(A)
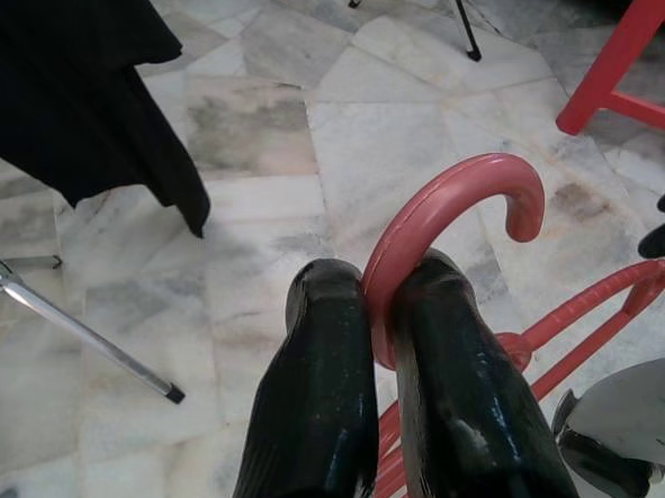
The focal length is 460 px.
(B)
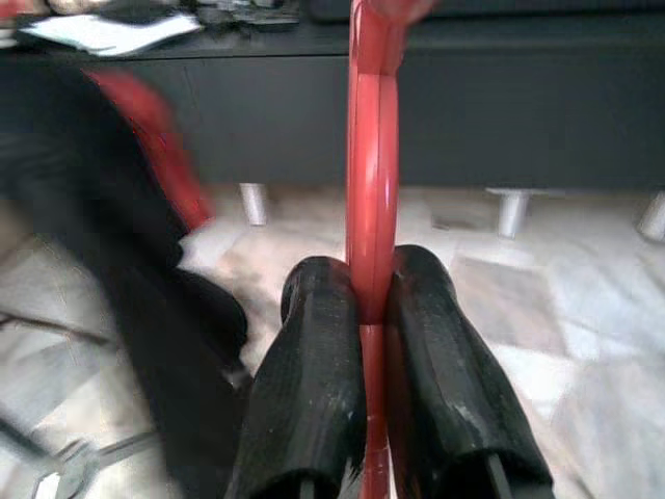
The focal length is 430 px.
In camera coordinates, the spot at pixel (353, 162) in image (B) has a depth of 8 centimetres.
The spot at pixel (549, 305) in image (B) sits 97 centimetres from the camera.
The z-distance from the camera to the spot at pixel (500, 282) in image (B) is 103 centimetres.
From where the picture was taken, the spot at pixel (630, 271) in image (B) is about 102 centimetres away.
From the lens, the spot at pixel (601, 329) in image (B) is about 91 centimetres away.
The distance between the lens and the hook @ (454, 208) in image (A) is 8 centimetres.
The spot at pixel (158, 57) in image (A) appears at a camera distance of 52 centimetres.
